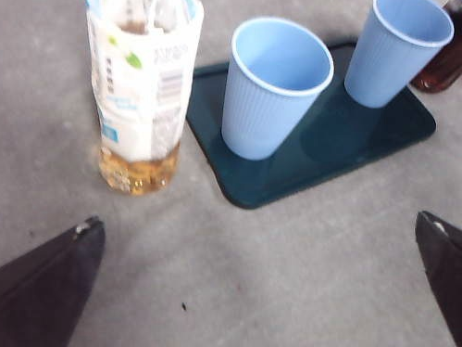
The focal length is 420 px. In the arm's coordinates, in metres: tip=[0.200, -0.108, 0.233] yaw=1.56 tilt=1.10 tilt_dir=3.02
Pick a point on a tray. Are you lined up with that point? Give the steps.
Tray: pixel (342, 135)
Where the gripper would land if lowered straight down: below the picture
Error right in the picture ~ 0.128 m
Error up in the picture ~ 0.225 m
Picture right, in the arm's axes = (cos(yaw), sin(yaw)) = (cos(1.56), sin(1.56)) = (0.011, 1.000)
Picture up, in the arm's axes = (-sin(yaw), cos(yaw)) = (-1.000, 0.011)
Move = error right * picture right + error up * picture up = 0.128 * (0.011, 1.000) + 0.225 * (-1.000, 0.011) = (-0.224, 0.130) m
New position = tip + move = (0.200, -0.108) + (-0.224, 0.130) = (-0.024, 0.022) m
Length of the move = sqrt((-0.224)**2 + 0.130**2) = 0.259 m
Lined up (within 0.02 m)? 0.259 >= 0.02, so no
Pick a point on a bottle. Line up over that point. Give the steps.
Bottle: pixel (144, 12)
Where the gripper would land if lowered straight down: below the picture
Error right in the picture ~ -0.057 m
Error up in the picture ~ 0.130 m
Picture right, in the arm's axes = (cos(yaw), sin(yaw)) = (cos(1.56), sin(1.56)) = (0.011, 1.000)
Picture up, in the arm's axes = (-sin(yaw), cos(yaw)) = (-1.000, 0.011)
Move = error right * picture right + error up * picture up = -0.057 * (0.011, 1.000) + 0.130 * (-1.000, 0.011) = (-0.131, -0.056) m
New position = tip + move = (0.200, -0.108) + (-0.131, -0.056) = (0.069, -0.164) m
Length of the move = sqrt((-0.131)**2 + (-0.056)**2) = 0.142 m
Lined up already (within 0.02 m)? 0.142 >= 0.02, so no
